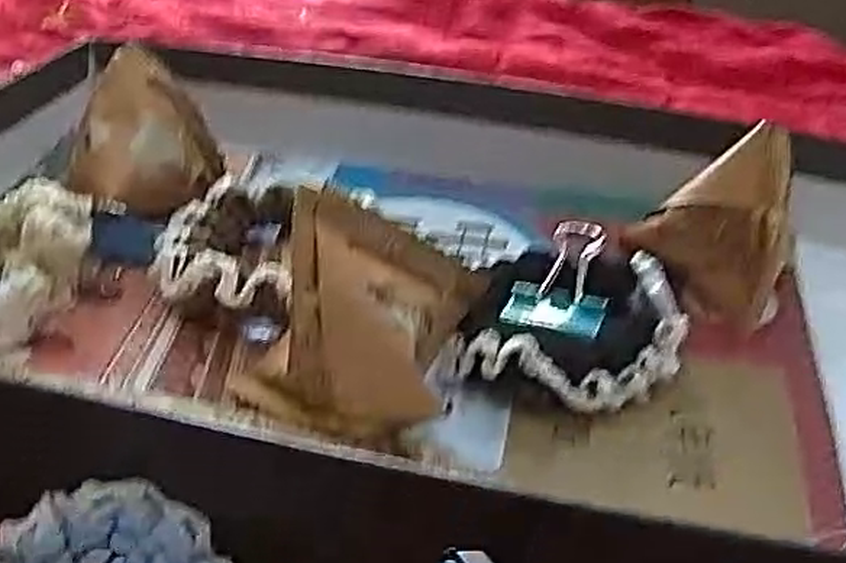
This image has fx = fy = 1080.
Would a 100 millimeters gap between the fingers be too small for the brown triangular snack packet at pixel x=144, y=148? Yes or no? no
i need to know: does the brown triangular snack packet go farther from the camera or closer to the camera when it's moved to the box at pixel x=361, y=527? closer
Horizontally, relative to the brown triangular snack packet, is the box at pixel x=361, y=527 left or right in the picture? right
